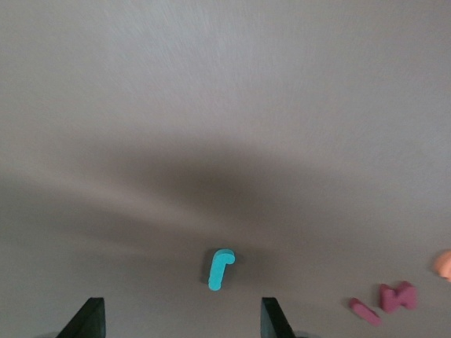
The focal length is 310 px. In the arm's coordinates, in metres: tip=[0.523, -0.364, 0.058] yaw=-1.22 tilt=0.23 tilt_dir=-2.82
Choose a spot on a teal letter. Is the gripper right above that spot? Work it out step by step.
Teal letter: at (220, 269)
Where the gripper would land: (188, 247)
Error right in the image ≈ 0.023 m
Error up in the image ≈ -0.015 m
Image right, in the arm's axes = (cos(yaw), sin(yaw)) = (cos(-1.22), sin(-1.22)) = (0.344, -0.939)
Image up, in the arm's axes = (-sin(yaw), cos(yaw)) = (0.939, 0.344)
Move = error right · image right + error up · image up = 0.023 · (0.344, -0.939) + (-0.015) · (0.939, 0.344) = (-0.006, -0.027) m
Target = tip + move = (0.523, -0.364) + (-0.006, -0.027) = (0.517, -0.391) m
Distance to move = √((-0.006)² + (-0.027)²) = 0.028 m
Lined up (within 0.02 m)? 0.028 ≥ 0.02, so no
